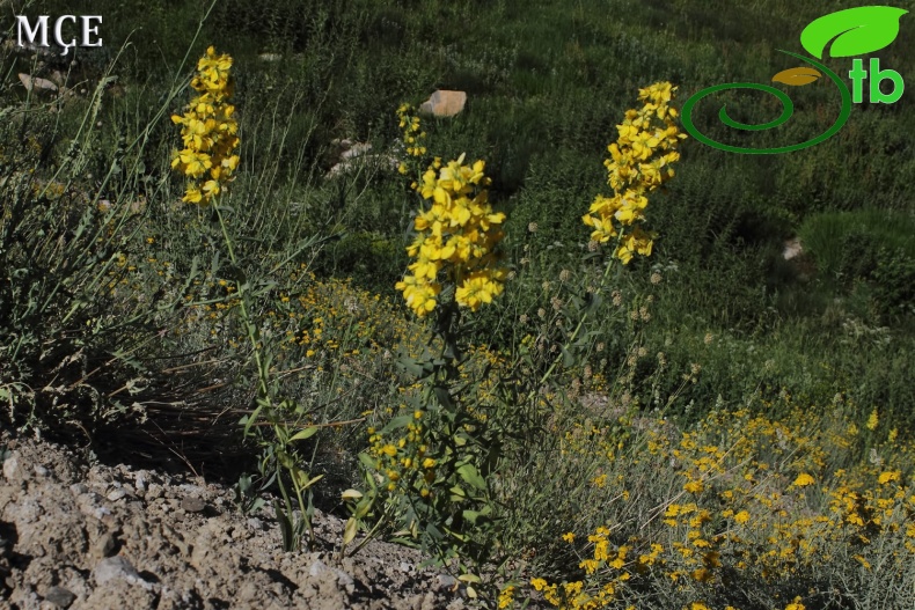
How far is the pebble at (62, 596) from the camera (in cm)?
189.8
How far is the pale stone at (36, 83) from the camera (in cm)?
719.1
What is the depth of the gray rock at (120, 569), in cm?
197.0
